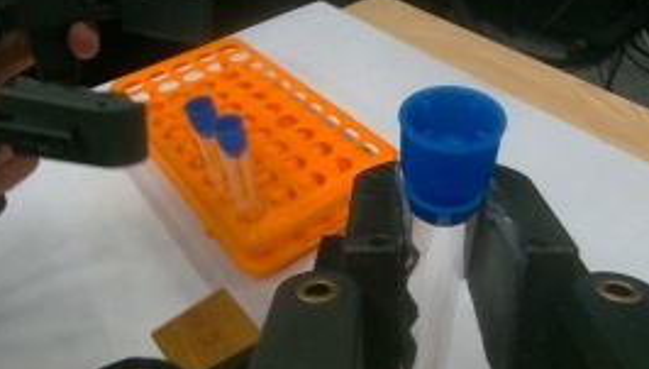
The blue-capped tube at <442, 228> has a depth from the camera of 7.9 cm.
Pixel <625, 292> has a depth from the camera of 6.4 cm.
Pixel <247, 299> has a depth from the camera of 34.2 cm.
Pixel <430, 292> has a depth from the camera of 8.6 cm.
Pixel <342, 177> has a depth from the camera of 34.3 cm.
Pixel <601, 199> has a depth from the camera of 36.3 cm.
